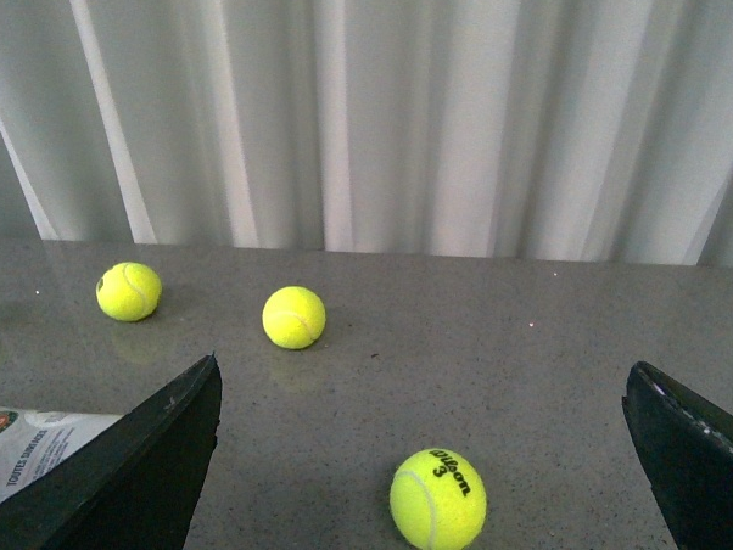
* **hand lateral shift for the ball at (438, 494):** 0.033 metres to the right
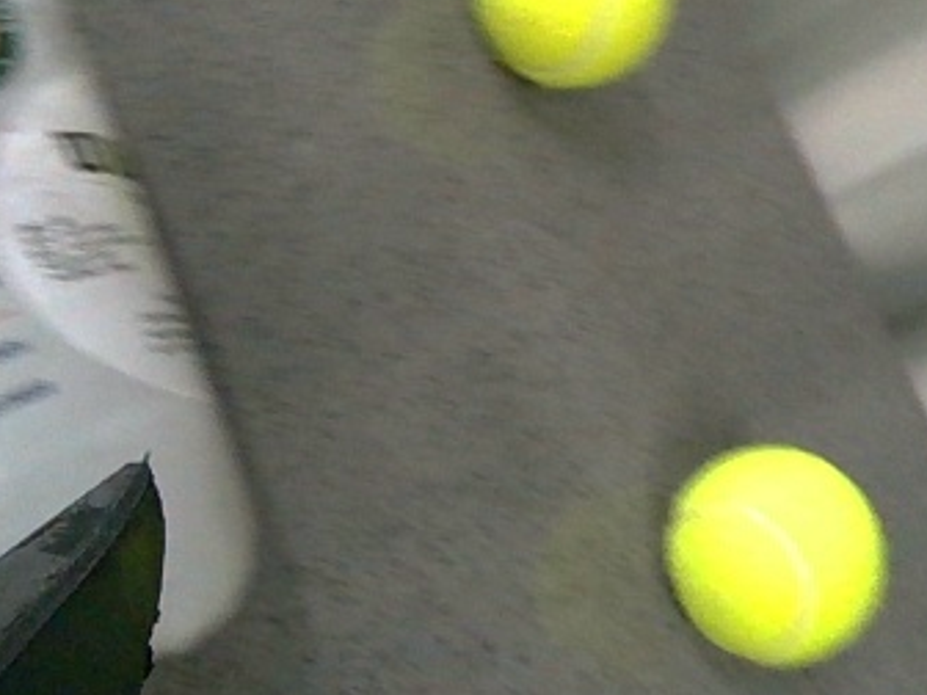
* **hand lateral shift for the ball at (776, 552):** 0.070 metres to the right
